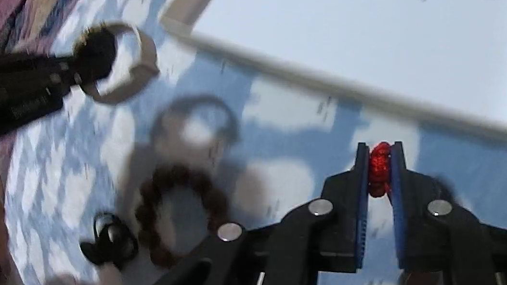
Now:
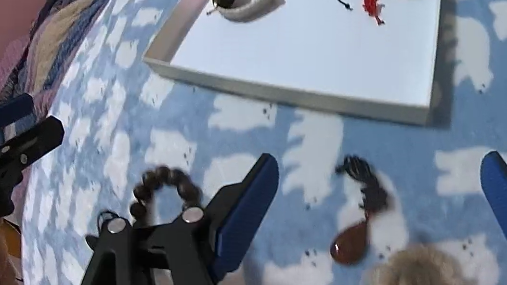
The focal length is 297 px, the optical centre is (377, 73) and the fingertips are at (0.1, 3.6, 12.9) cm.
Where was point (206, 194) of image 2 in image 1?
[237, 207]
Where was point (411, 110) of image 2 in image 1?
[505, 128]
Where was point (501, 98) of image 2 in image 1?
out of view
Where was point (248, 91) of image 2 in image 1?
[299, 78]
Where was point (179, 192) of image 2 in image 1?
[203, 200]
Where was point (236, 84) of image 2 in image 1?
[284, 68]
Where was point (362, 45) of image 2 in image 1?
[439, 41]
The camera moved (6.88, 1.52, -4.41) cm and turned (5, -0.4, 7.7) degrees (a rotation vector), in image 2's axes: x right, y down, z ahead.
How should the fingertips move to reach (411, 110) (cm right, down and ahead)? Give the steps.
Match in image 1: (505, 128)
Lens distortion: too large to triangulate
Estimated depth: about 22.4 cm
Right of the camera = (x - centre x) * depth / focal length = (411 - 377) * 22.4 / 297 = 2.6 cm
Down from the camera = (y - centre y) * depth / focal length = (110 - 73) * 22.4 / 297 = 2.8 cm
Offset = (right, down, depth) - fingertips = (2.6, 2.8, 22.4) - (0.1, 3.6, 12.9) = (2.5, -0.8, 9.5) cm
Would the fingertips close on that exact spot? no
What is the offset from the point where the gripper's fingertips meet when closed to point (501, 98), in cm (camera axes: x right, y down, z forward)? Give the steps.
Match in image 1: out of view, so can't triangulate
Estimated depth: about 25.4 cm
Right of the camera: about 11.3 cm
Down from the camera: about 2.3 cm
Offset = (right, down, depth) - fingertips = (11.3, 2.3, 25.4) - (0.1, 3.6, 12.9) = (11.2, -1.3, 12.5) cm
Would the fingertips close on that exact spot? no
